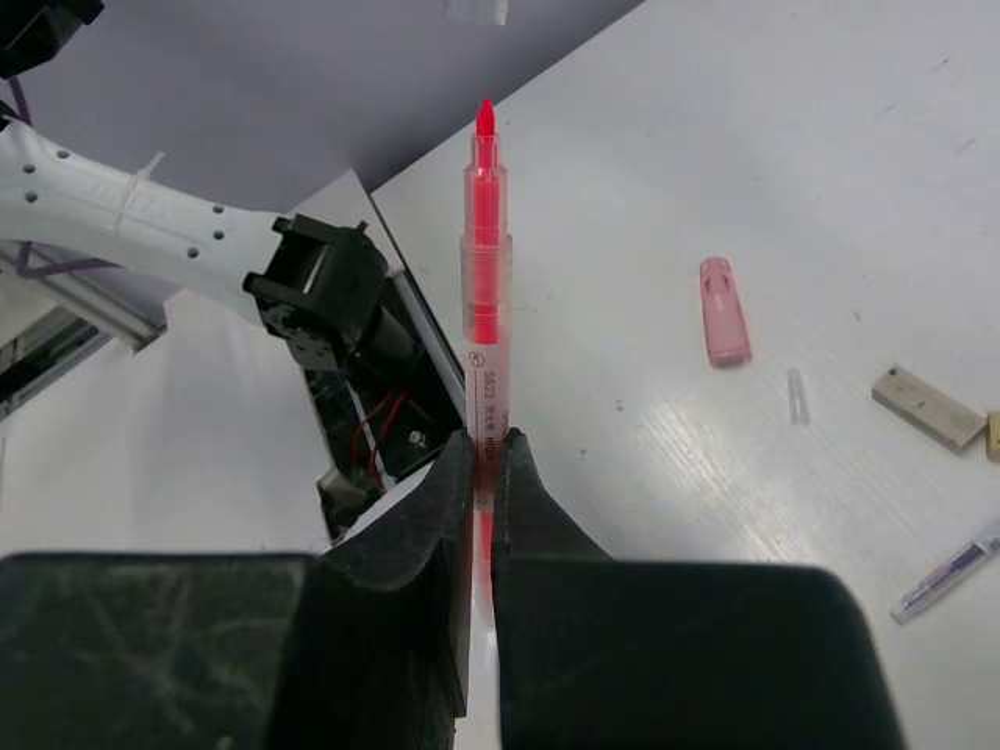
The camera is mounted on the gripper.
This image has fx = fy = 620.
camera to the small pink stapler at [727, 342] distance pls
Report lengths in millimetres. Tell me briefly. In this image, the depth of the small pink stapler at [727, 342] is roughly 399 millimetres.
Width of the small pink stapler at [727, 342] please. Report lengths in millimetres. Tell me briefly. The width of the small pink stapler at [727, 342] is 24 millimetres.
How far off is the pen at [488, 249] from whoever took this picture? Report lengths in millimetres. Tell me briefly. The pen at [488, 249] has a depth from the camera of 115 millimetres.
